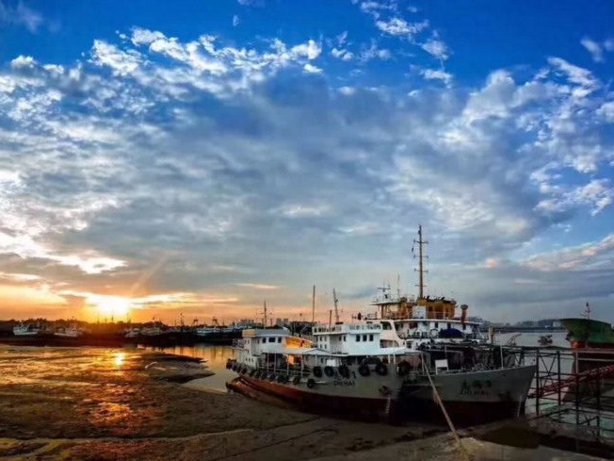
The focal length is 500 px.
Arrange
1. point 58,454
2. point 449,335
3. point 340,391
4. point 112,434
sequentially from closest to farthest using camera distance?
1. point 58,454
2. point 112,434
3. point 340,391
4. point 449,335

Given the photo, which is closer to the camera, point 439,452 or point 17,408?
point 439,452

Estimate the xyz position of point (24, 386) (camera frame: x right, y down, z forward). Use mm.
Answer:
(-23330, 12913, 41650)

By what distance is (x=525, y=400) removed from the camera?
3030 centimetres

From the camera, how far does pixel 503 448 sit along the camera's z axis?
22.2m

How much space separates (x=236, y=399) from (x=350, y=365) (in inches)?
399

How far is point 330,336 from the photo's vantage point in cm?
3501

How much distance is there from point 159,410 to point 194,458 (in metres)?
11.9

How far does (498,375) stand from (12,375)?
45867mm

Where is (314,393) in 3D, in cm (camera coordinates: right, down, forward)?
(44, 1017, 3117)

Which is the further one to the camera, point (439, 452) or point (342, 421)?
point (342, 421)

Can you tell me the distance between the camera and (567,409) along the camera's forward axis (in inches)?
1149

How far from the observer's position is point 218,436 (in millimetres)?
24262

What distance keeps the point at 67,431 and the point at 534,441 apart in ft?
74.0

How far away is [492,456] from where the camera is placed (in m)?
20.7

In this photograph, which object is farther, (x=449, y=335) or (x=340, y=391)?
(x=449, y=335)

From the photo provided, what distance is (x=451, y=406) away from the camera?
28.2 metres

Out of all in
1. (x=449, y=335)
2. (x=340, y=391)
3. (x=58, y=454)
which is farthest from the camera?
(x=449, y=335)

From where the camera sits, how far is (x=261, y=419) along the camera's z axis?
28.2 meters

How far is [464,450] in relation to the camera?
64.8 ft

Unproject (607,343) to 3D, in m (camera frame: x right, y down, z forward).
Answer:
(33.30, 12.58, 55.32)

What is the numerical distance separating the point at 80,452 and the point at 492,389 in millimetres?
21557

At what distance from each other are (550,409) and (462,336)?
24.1ft
